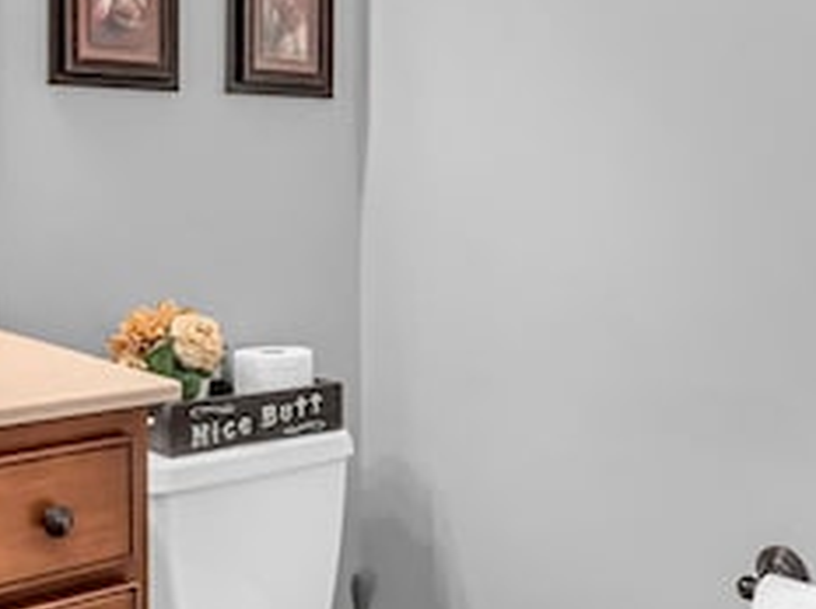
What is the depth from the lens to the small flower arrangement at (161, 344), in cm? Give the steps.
Opposite edges: (118, 325), (225, 384)
True span parallel to the image plane ≈ 18.0 cm
Apparent span = sqrt((225 - 118)^2 + (384 - 325)^2) = 122 px
Focal length ≈ 1170 px
Distance from the camera = focal length * true span / apparent span = 1170 * 18.0 / 122 = 172.6 cm
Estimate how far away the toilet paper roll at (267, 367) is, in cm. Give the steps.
Opposite edges: (230, 372), (315, 364)
True span parallel to the image plane ≈ 13.4 cm
Apparent span = sqrt((315 - 230)^2 + (372 - 364)^2) = 85 px
Distance from the camera = focal length * true span / apparent span = 1170 * 13.4 / 85 = 184.4 cm
